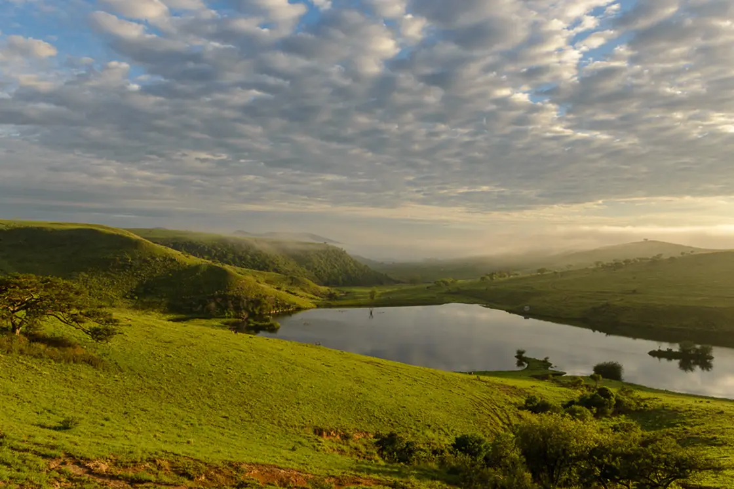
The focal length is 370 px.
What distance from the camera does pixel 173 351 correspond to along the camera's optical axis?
4994cm

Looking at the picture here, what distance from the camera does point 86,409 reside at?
30562 millimetres

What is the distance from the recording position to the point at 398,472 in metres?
31.2

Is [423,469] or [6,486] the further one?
[423,469]

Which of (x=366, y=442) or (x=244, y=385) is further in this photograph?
(x=244, y=385)

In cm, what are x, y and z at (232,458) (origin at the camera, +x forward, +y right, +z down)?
(2619, -956, 1528)

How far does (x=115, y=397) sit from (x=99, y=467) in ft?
55.7

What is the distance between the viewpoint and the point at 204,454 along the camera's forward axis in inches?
1014

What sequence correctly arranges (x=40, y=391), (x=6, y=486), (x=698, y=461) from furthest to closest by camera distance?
1. (x=40, y=391)
2. (x=698, y=461)
3. (x=6, y=486)

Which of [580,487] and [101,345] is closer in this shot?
[580,487]

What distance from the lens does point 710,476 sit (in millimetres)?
30641

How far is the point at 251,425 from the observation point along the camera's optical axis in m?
35.7

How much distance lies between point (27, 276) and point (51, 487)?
3519cm

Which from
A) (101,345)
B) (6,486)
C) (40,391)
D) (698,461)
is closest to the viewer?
(6,486)

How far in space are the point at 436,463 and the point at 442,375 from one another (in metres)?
34.1

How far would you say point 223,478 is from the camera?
22.6 metres

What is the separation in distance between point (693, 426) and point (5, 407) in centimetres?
7234

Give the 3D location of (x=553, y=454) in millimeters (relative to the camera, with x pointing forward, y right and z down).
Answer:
(27062, 13739, 15501)

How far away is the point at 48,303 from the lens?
4075 centimetres

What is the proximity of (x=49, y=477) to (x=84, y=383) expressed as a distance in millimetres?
21574

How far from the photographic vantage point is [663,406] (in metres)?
57.0

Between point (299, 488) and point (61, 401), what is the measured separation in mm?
22573

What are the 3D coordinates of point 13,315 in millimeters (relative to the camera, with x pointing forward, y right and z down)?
(39812, -38327, 7744)
